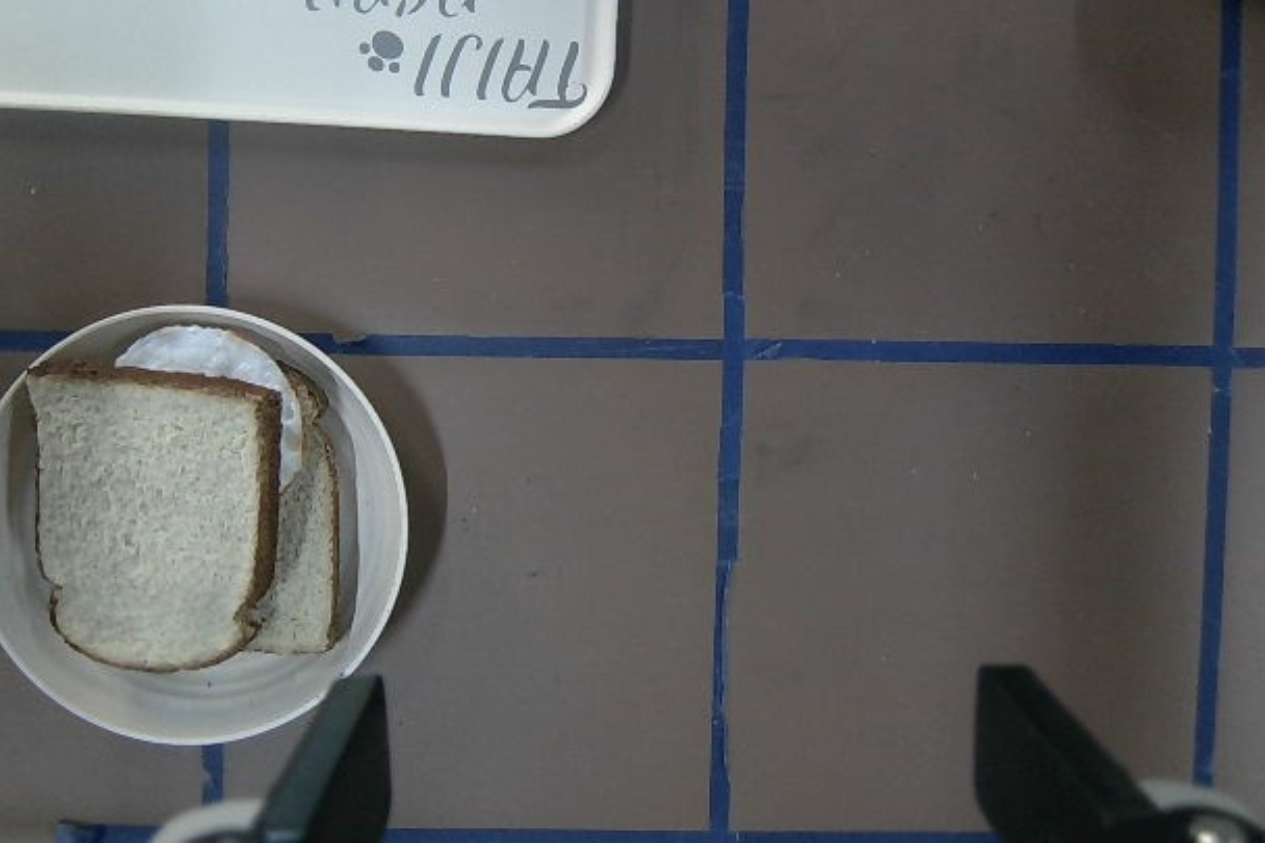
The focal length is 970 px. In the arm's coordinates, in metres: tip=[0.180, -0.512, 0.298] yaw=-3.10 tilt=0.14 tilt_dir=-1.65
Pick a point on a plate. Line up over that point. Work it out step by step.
Plate: pixel (227, 702)
Spot straight below the gripper: (621, 482)
Error right in the image: about -0.189 m
Error up in the image: about -0.099 m
Image right, in the arm's axes = (cos(yaw), sin(yaw)) = (cos(-3.10), sin(-3.10)) = (-0.999, -0.042)
Image up, in the arm's axes = (-sin(yaw), cos(yaw)) = (0.042, -0.999)
Move = error right * image right + error up * image up = -0.189 * (-0.999, -0.042) + (-0.099) * (0.042, -0.999) = (0.185, 0.107) m
Goal = tip + move = (0.180, -0.512) + (0.185, 0.107) = (0.365, -0.405) m
Length of the move = sqrt(0.185^2 + 0.107^2) = 0.214 m
Lined up already (within 0.02 m)? 0.214 >= 0.02, so no
